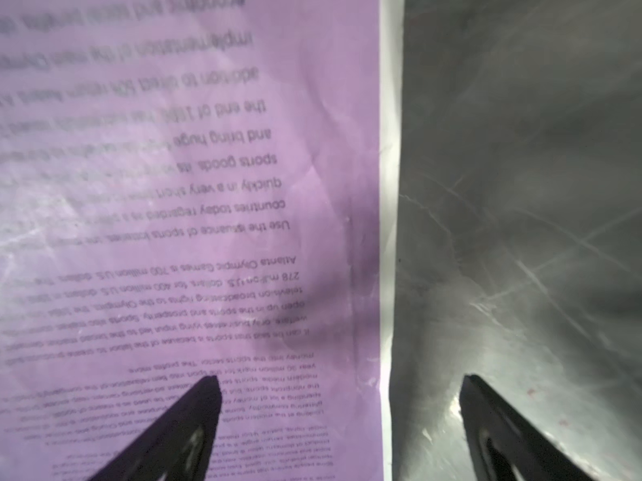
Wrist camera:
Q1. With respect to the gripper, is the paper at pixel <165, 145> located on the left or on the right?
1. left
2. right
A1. 1

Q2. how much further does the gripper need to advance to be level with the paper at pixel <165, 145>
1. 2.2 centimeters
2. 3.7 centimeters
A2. 1

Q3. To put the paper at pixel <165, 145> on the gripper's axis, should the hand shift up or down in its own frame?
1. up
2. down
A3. 1

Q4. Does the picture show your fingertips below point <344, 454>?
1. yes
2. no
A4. 2

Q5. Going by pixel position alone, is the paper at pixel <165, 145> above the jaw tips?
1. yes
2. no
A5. 1

